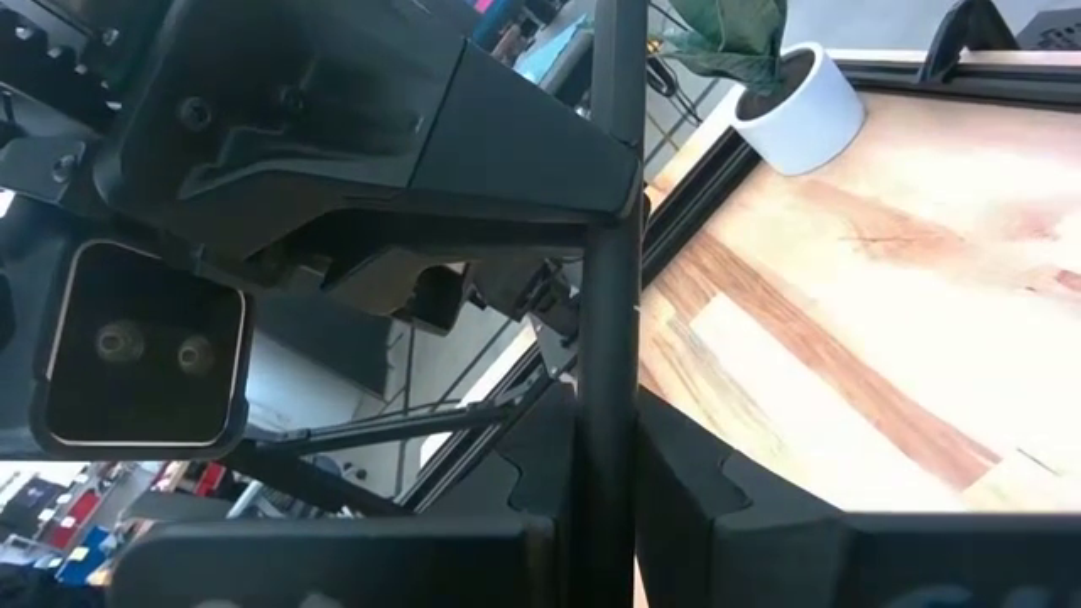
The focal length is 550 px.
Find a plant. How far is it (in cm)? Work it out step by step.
Location: (727, 44)
Edge pixels: (661, 35), (778, 48)
Span in pixels = √((778 − 661)² + (48 − 35)²) = 118 px
Actual span ≈ 10.0 cm
Distance from the camera = focal length × actual span / span in pixels = 550 × 10.0 / 118 = 46.6 cm
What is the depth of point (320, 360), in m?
3.666
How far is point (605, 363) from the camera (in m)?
0.087
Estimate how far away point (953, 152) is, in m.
0.395
